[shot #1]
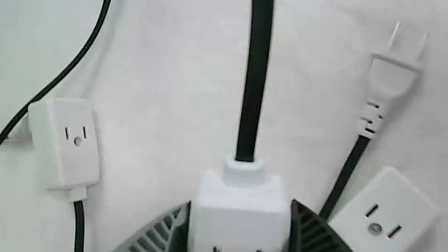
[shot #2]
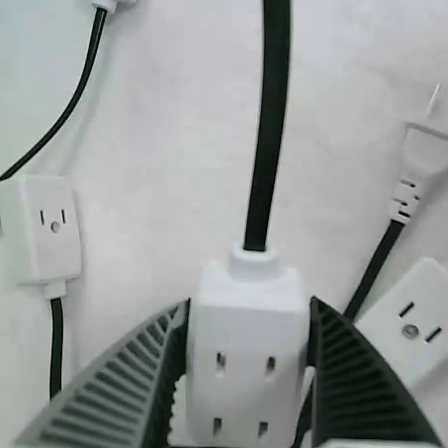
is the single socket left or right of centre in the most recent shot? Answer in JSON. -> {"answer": "left"}
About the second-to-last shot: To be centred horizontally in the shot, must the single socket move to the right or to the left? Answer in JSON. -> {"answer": "right"}
